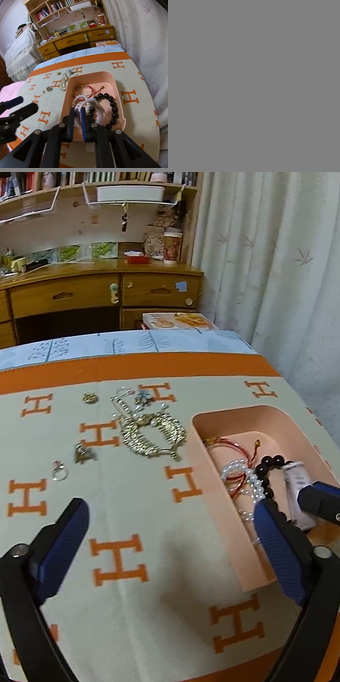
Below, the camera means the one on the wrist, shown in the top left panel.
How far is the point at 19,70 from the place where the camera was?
4.316 feet

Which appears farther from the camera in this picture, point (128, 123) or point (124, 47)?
point (124, 47)

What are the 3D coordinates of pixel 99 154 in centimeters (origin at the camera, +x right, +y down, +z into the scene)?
(1.3, 5.1, 3.9)

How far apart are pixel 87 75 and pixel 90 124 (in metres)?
0.167

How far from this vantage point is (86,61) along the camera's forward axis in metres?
0.371

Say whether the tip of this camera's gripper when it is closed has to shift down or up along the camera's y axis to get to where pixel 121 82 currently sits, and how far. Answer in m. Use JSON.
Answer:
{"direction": "up", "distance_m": 0.050}

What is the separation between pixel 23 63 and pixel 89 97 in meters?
1.613

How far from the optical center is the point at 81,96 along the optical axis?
0.681ft

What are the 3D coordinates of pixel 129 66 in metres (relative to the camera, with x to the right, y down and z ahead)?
(0.177, -0.068, 0.265)

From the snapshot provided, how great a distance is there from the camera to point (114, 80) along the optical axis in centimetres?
18.2

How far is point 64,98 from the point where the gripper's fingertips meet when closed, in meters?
0.071

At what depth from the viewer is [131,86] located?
20.8 cm

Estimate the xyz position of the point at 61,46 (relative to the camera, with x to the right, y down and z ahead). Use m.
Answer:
(-0.311, -0.553, 1.025)

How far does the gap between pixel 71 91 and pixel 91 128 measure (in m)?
0.161

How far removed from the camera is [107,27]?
745 mm

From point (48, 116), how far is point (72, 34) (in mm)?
1003

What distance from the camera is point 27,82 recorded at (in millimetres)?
437

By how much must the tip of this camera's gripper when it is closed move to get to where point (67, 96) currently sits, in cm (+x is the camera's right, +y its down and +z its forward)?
(-3.3, -1.4, 7.6)

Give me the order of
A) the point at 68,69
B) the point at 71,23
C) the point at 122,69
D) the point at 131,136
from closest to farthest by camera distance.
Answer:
the point at 131,136 → the point at 122,69 → the point at 68,69 → the point at 71,23

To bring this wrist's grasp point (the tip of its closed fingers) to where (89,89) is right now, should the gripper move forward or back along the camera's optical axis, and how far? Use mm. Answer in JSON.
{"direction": "forward", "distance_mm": 116}

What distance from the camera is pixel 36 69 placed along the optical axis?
0.531 meters

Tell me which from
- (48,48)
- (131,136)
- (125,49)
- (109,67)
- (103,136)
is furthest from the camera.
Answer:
(48,48)

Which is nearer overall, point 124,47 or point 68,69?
point 68,69

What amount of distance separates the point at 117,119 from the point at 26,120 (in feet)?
1.027

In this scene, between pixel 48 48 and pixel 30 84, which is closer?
pixel 30 84

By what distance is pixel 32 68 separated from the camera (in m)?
1.266

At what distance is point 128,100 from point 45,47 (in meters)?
1.282
